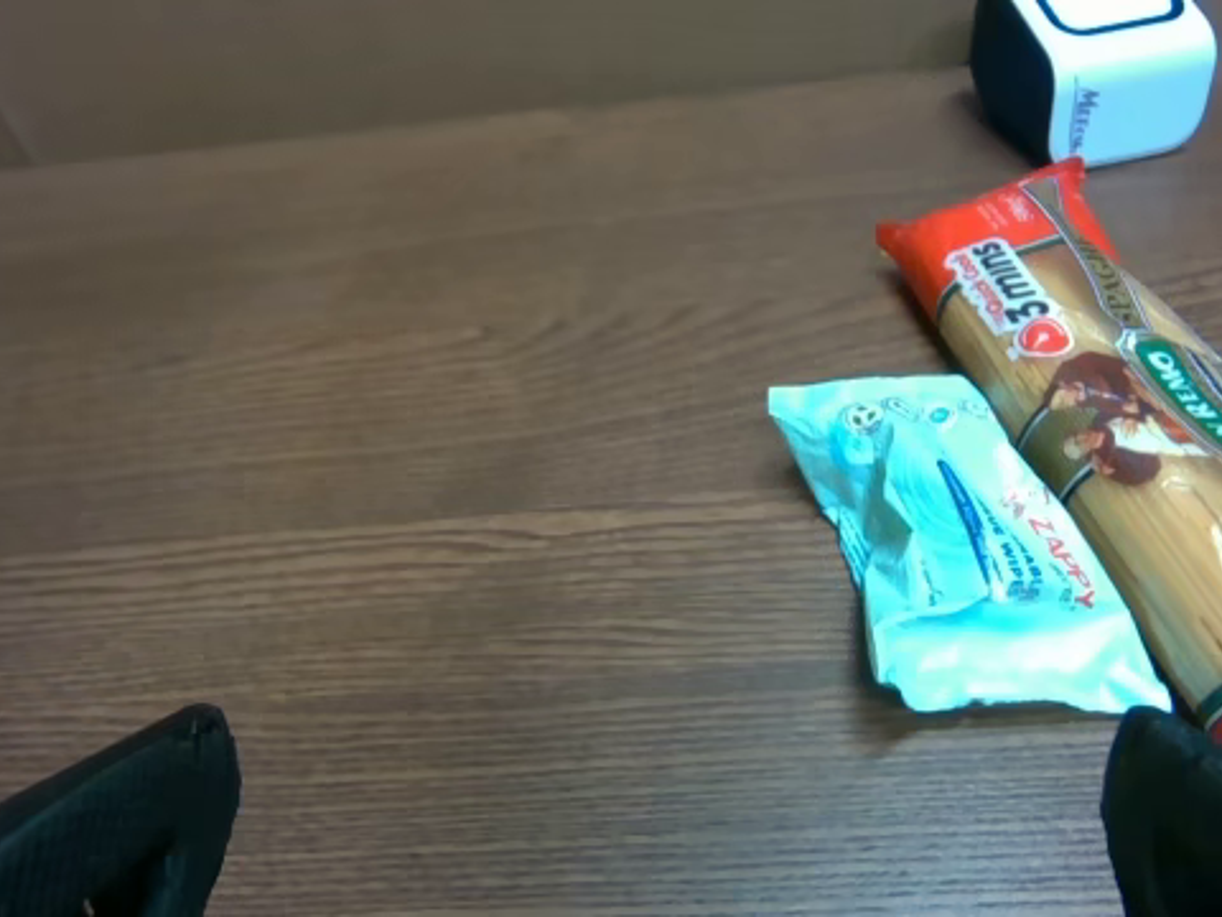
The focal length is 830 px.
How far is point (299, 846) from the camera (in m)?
0.231
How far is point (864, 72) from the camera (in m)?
0.580
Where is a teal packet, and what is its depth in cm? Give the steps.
Pixel: (999, 620)
Edge pixels: (862, 591), (1066, 510)
Size in the image = sqrt((1066 - 862)^2 + (591 - 510)^2) = 219 px
Real size ≈ 6.7 cm
Distance = focal length * real size / size in the image = 830 * 6.7 / 219 = 25.4 cm
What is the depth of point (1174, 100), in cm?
42.7
